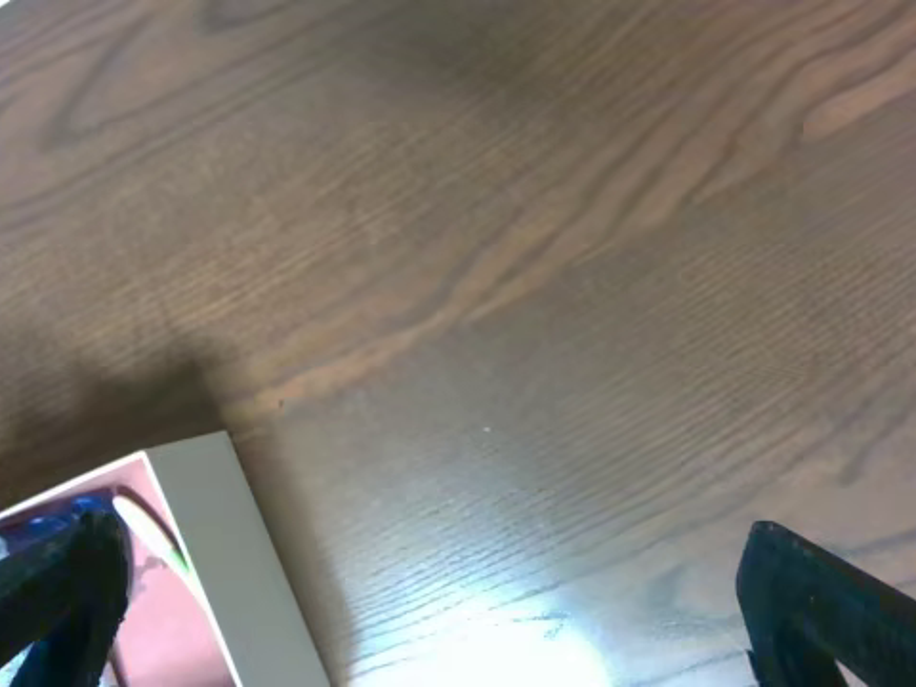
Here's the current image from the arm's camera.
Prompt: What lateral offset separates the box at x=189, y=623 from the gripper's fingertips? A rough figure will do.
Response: That's 6 inches to the left.

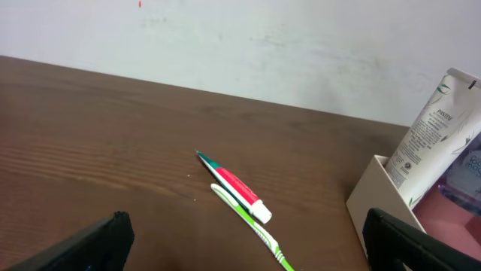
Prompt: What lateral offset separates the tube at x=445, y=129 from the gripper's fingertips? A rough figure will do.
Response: That's 8 inches to the right.

